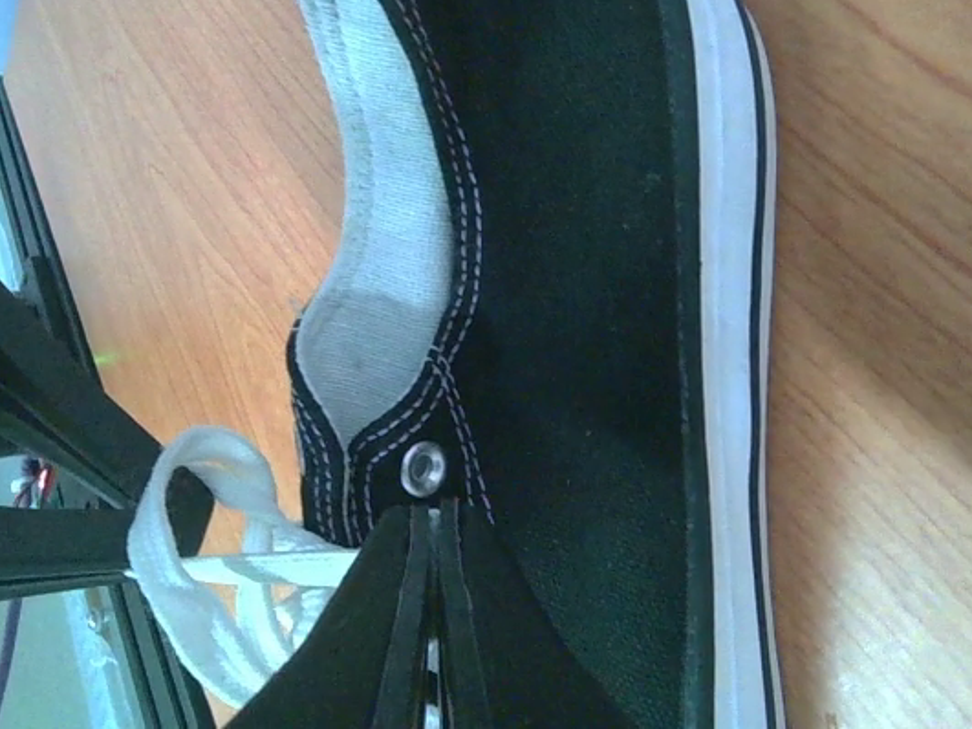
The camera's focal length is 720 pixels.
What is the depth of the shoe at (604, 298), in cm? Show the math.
Physical span: about 8.0 cm
Endpoints: (307, 304), (768, 296)
Apparent span = sqrt((768 - 307)^2 + (304 - 296)^2) = 461 px
Distance from the camera = focal length * physical span / apparent span = 720 * 8.0 / 461 = 12.5 cm
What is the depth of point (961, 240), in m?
0.103
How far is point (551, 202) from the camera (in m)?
0.117
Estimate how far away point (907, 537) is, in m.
0.109
